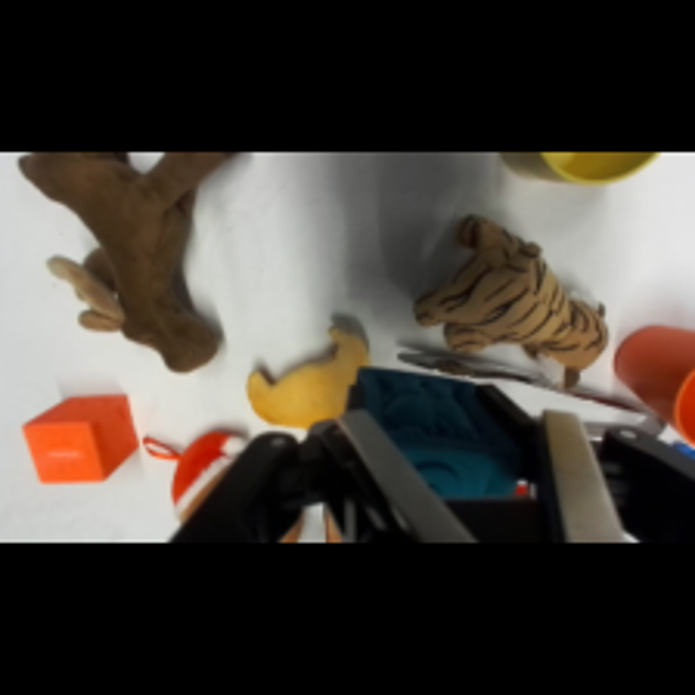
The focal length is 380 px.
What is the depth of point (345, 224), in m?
0.295
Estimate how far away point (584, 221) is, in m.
0.289
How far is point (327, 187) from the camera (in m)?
0.288
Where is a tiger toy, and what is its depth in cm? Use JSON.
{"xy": [516, 305], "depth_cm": 24.0}
